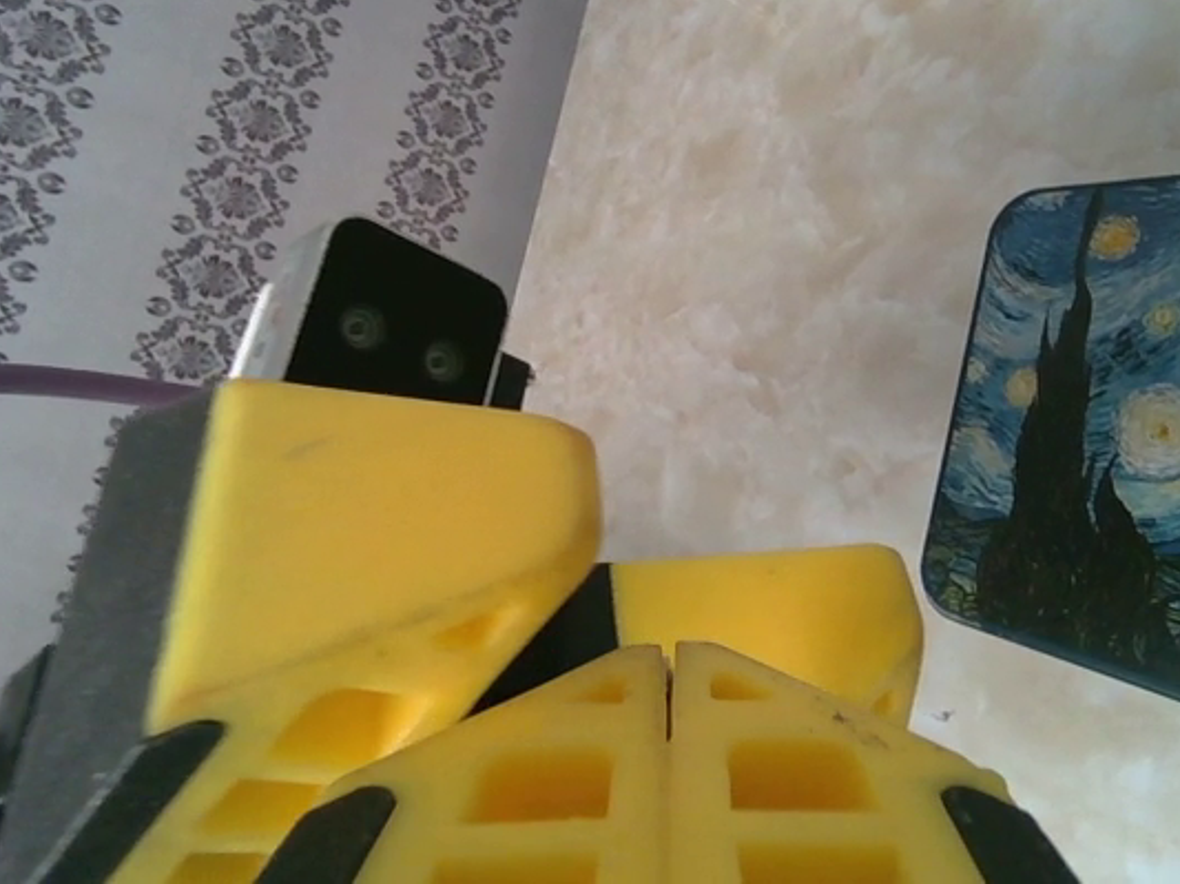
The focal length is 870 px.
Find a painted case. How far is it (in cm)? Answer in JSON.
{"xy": [1156, 506], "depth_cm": 21.0}
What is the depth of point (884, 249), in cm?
39.9
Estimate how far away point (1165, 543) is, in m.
0.206
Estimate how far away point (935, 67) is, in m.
0.403
